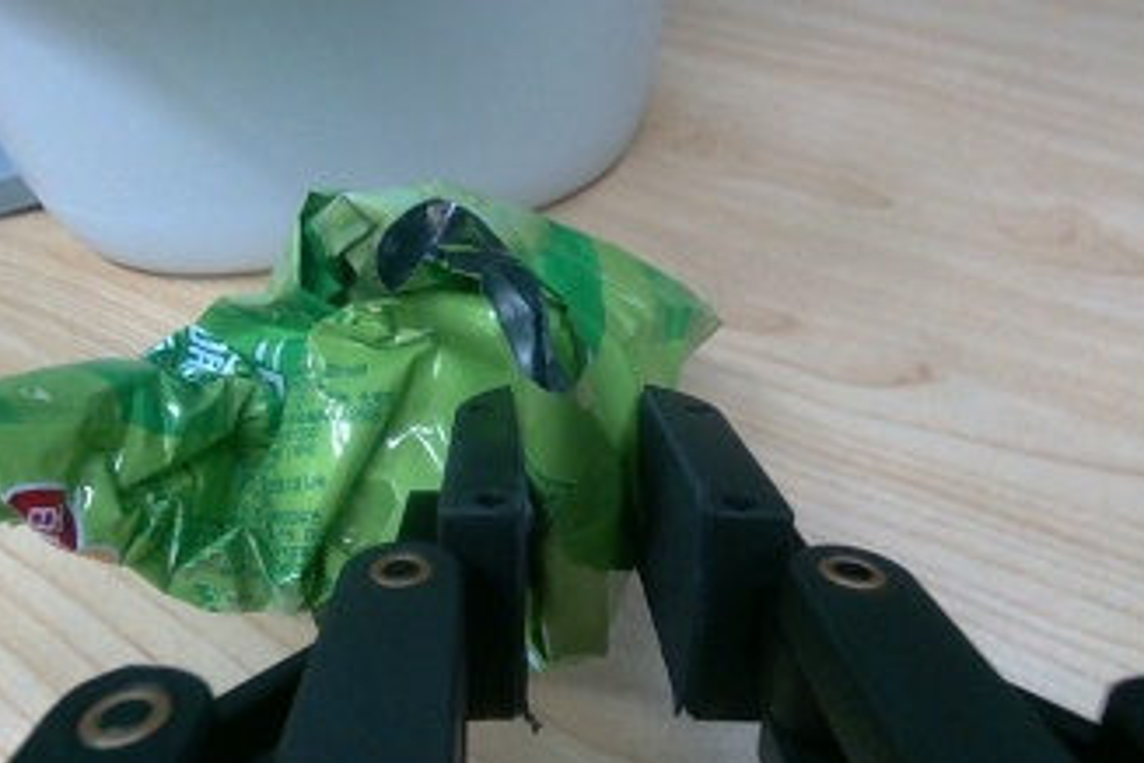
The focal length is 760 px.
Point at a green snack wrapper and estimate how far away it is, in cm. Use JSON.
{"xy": [215, 463], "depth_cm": 10.6}
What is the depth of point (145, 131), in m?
0.161
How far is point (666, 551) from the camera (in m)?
0.086
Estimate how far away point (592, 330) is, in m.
0.101
